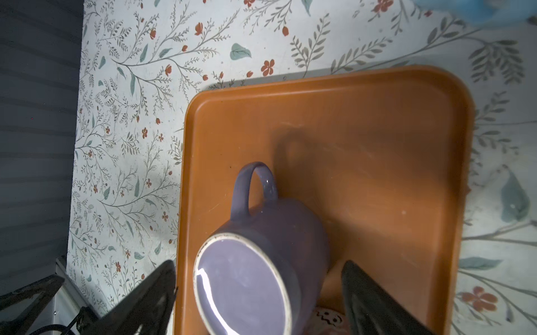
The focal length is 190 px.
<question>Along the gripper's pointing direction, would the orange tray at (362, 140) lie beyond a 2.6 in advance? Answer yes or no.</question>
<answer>yes</answer>
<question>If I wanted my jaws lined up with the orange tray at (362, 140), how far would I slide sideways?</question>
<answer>right by 8.9 cm</answer>
